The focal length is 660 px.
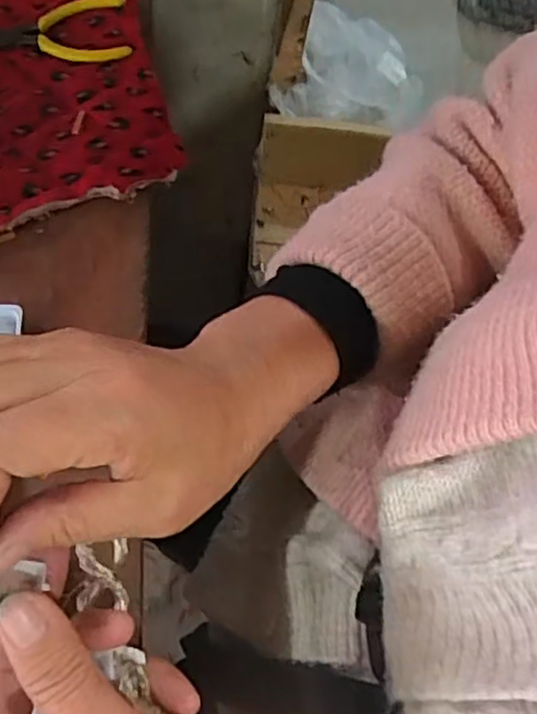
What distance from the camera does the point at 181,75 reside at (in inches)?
23.52

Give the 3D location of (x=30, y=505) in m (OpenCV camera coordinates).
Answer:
(-0.080, 0.050, 0.215)

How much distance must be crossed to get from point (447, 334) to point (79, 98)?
276mm

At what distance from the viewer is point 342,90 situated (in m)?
1.294

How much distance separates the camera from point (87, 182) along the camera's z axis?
387 millimetres

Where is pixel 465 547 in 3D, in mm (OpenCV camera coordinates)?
(65, 65, 248)

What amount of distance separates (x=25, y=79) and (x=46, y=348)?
0.276m

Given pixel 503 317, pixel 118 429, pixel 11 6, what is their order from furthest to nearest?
1. pixel 11 6
2. pixel 503 317
3. pixel 118 429

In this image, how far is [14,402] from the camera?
205 millimetres

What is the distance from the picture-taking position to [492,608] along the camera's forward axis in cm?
24.0

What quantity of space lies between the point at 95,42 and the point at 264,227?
0.811 m

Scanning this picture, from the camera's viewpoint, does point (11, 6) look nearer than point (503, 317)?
No

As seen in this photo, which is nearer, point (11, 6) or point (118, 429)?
point (118, 429)

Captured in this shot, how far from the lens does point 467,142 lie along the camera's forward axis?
363 mm

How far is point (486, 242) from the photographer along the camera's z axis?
350 mm

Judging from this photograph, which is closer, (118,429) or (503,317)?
(118,429)

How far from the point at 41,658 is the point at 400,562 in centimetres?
13.6

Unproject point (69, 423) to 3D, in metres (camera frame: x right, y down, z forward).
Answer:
(-0.062, 0.020, 0.201)

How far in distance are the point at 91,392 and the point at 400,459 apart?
0.127m

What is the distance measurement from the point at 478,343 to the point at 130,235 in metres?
0.209

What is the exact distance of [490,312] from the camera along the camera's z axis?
27.6 cm

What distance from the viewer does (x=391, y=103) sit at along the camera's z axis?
4.293 feet

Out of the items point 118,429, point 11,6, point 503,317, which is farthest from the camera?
point 11,6
